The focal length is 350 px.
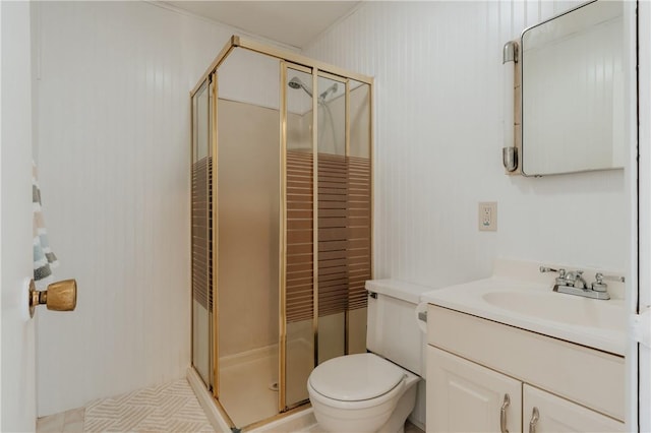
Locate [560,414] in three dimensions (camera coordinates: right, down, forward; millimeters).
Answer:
(610, 513, 894)

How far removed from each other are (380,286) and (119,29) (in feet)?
7.41

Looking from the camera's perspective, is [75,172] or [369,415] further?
[75,172]

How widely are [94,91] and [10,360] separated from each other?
2.18 metres

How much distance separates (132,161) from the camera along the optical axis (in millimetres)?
2227

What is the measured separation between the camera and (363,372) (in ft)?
5.33

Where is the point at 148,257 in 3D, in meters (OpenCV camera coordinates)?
(-1.18, 0.27, 2.29)

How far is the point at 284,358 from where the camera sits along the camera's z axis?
1.90m

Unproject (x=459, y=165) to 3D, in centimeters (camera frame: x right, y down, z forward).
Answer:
(66, -25, 169)

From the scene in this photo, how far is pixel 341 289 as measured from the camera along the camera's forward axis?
6.83ft

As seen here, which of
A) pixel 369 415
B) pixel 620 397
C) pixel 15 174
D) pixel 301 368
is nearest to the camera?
pixel 15 174

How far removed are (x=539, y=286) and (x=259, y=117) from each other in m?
1.85

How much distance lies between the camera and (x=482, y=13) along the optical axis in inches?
62.4

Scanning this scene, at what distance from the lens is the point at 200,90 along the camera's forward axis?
227cm

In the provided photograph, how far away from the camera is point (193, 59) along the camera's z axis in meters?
2.45

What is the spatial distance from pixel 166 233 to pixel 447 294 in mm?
1882

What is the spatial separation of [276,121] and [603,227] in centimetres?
159

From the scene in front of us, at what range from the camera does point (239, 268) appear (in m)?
2.49

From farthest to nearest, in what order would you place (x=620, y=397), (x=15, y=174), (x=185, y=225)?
1. (x=185, y=225)
2. (x=620, y=397)
3. (x=15, y=174)

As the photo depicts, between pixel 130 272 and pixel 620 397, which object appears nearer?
pixel 620 397

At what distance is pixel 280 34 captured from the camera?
8.80 ft

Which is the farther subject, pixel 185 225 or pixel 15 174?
pixel 185 225

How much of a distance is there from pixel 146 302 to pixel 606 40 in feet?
8.86
